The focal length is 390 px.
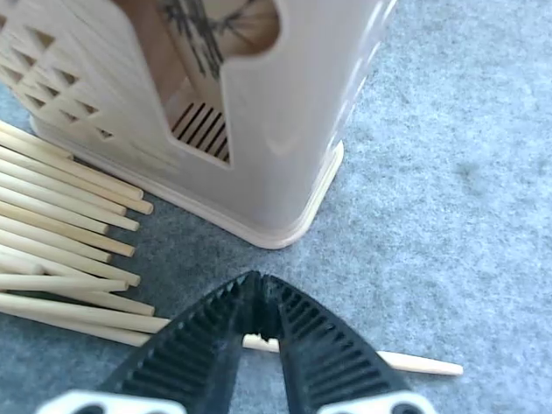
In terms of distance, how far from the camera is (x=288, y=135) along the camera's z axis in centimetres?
9.7

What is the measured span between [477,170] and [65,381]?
0.202 meters

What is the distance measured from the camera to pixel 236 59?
78mm

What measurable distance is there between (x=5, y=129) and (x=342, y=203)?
158 millimetres

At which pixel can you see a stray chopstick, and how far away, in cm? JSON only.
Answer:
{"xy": [425, 365], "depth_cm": 15.5}

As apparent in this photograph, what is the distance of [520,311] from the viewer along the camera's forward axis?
168 millimetres

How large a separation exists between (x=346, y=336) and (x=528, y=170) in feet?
0.524

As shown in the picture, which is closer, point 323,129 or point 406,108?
point 323,129

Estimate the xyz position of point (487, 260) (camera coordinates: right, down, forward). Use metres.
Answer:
(0.096, 0.024, 0.176)

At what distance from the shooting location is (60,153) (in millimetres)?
180

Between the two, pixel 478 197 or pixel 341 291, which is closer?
pixel 341 291

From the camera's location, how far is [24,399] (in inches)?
5.67

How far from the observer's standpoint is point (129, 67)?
101 mm

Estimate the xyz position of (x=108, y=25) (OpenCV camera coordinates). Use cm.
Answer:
(-3.7, -4.0, 8.9)

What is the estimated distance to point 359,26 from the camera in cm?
7.0

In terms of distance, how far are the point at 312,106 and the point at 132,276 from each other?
0.112 m

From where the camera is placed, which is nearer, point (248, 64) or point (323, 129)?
point (248, 64)

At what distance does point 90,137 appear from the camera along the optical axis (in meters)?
0.164
